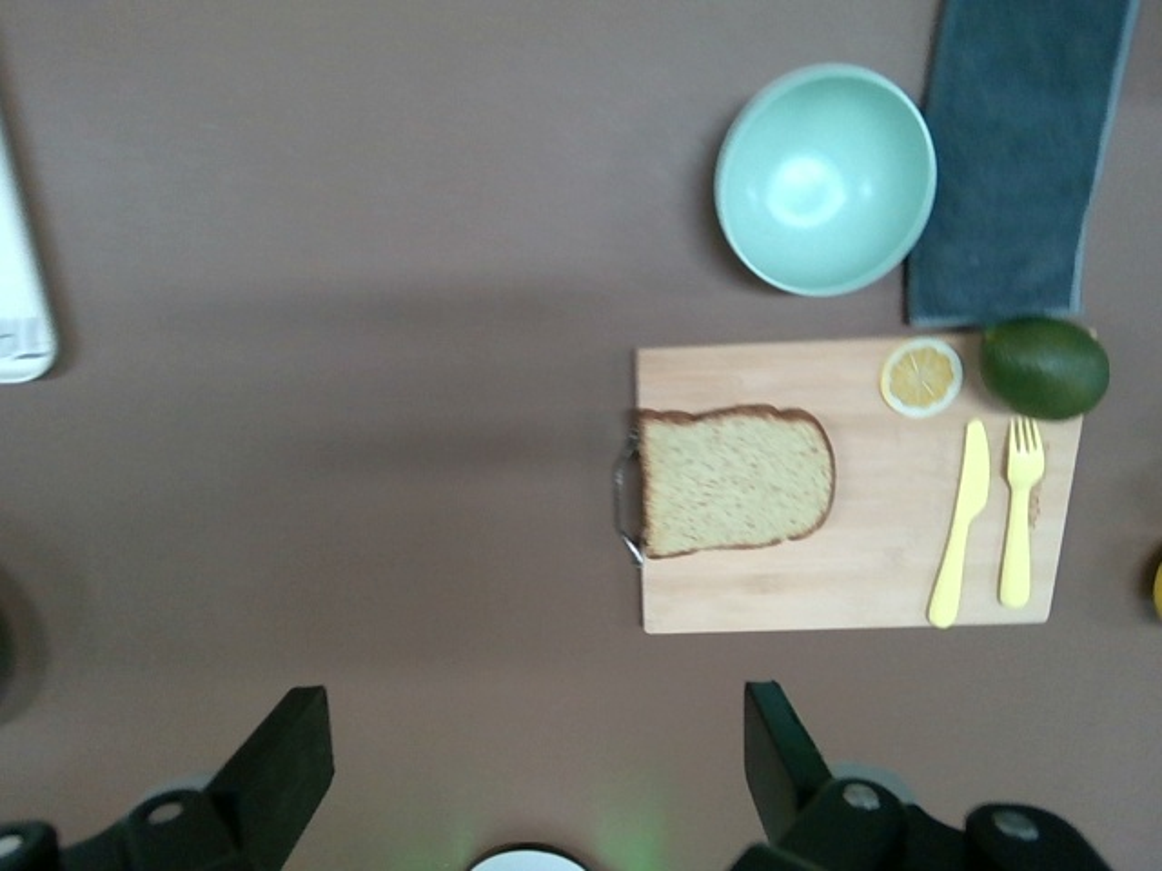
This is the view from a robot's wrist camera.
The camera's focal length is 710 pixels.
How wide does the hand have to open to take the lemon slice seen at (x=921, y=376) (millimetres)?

About 57 mm.

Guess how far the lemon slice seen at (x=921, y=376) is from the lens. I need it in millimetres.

About 507 mm.

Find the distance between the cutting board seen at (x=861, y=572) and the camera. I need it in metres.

About 0.557 m.

